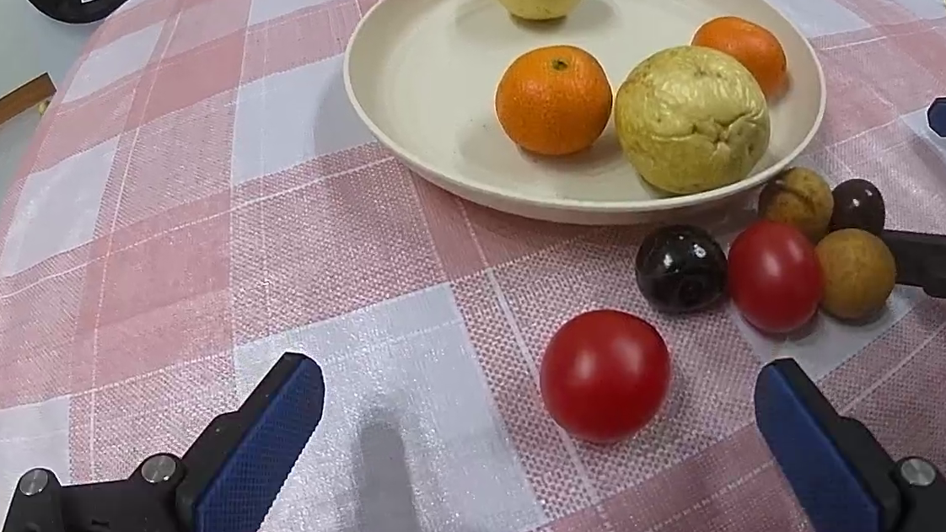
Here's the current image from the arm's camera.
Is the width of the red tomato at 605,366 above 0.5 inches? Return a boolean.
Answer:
true
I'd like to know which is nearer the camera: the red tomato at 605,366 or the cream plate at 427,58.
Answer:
Between the red tomato at 605,366 and the cream plate at 427,58, the one more in the foreground is the red tomato.
